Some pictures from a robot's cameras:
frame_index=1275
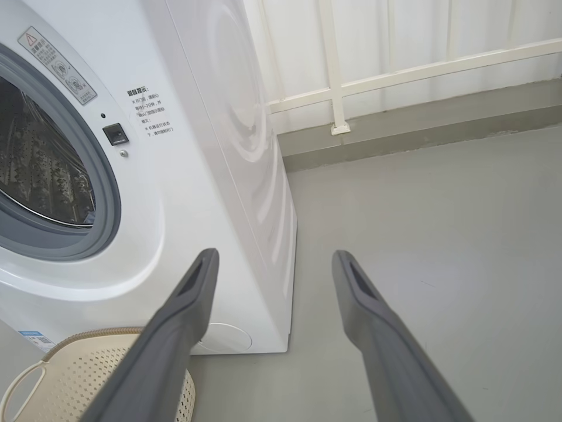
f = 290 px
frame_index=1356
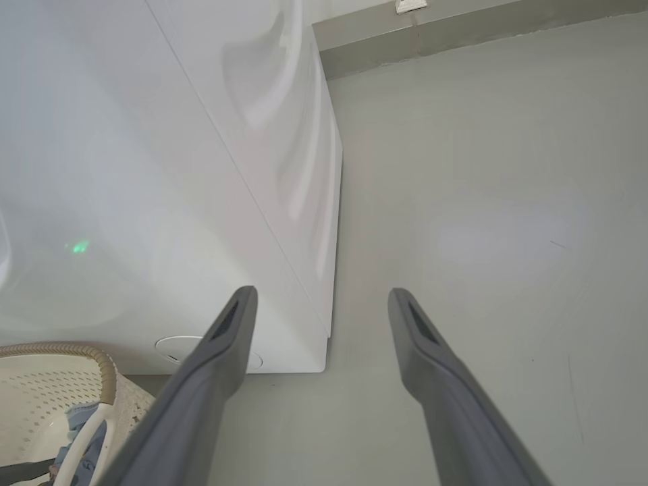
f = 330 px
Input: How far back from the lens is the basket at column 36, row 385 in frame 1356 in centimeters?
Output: 38.0 cm
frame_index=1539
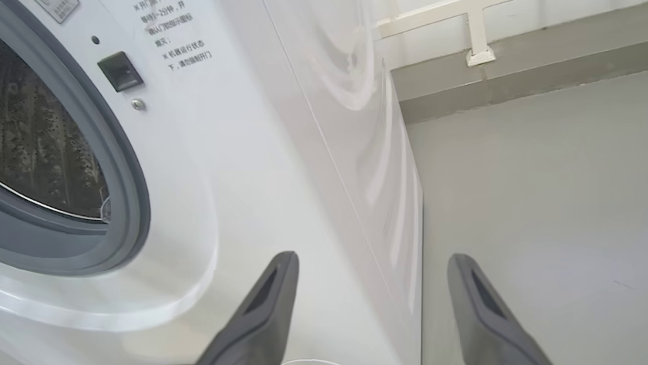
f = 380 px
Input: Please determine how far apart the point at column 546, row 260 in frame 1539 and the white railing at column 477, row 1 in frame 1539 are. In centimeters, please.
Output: 66.2 cm
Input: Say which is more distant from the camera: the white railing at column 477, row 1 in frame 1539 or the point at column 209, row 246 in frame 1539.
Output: The white railing at column 477, row 1 in frame 1539
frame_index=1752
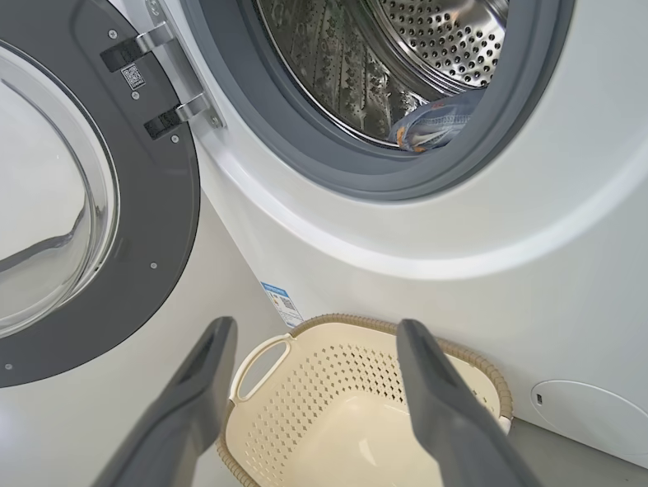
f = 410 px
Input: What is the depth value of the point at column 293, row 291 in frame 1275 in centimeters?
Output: 64.5 cm
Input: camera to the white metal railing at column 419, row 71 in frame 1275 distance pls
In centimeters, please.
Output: 100.6 cm
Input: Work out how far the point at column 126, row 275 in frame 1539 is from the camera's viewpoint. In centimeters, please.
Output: 41.2 cm
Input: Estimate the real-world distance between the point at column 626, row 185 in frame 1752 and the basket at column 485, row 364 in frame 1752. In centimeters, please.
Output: 21.2 cm
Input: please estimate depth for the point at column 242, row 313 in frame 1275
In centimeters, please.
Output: 44.4 cm
